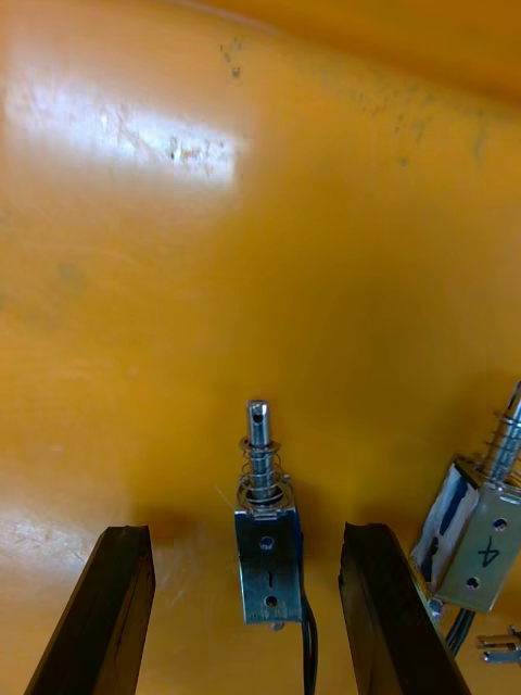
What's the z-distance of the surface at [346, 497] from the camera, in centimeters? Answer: 10.6 cm
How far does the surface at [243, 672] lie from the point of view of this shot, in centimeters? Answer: 12.0 cm
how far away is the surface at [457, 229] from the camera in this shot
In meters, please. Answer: 0.090 m
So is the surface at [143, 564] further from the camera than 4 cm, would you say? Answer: yep
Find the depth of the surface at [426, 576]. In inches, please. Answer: 3.9 in
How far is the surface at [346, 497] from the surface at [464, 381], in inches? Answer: 1.6 in
